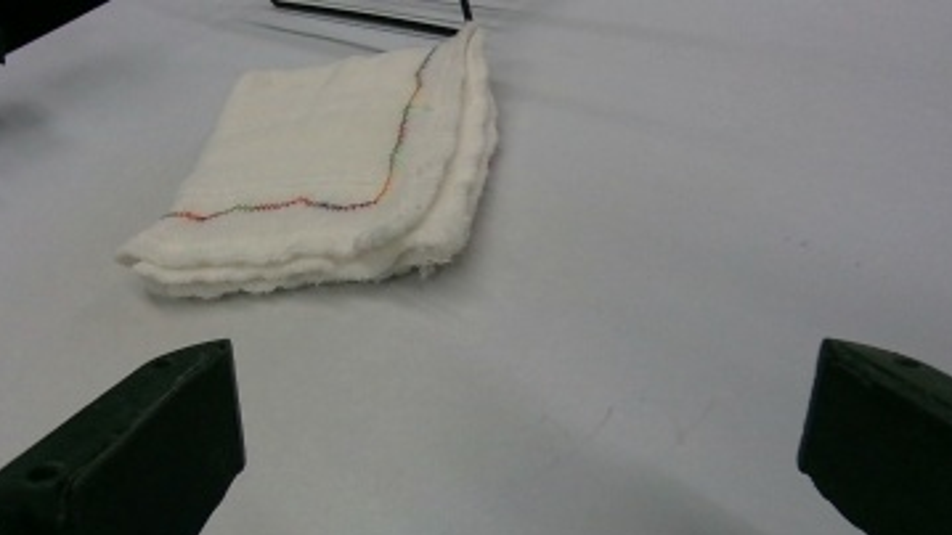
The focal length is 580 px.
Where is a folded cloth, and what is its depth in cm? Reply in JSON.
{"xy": [327, 165], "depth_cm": 23.0}
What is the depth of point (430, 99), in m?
0.245
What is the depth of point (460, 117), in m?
0.236
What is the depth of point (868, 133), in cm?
19.2
